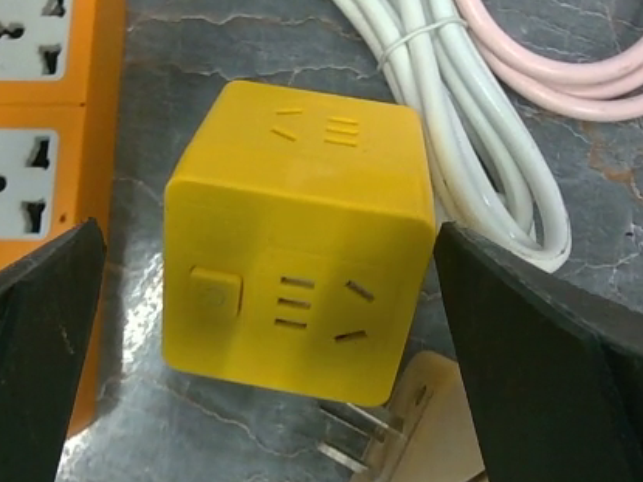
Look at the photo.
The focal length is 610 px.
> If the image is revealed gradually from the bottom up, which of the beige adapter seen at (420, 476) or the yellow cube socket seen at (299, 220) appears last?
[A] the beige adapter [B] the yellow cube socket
B
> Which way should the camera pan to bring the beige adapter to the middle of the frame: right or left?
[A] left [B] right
B
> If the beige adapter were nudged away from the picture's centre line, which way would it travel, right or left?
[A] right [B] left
A
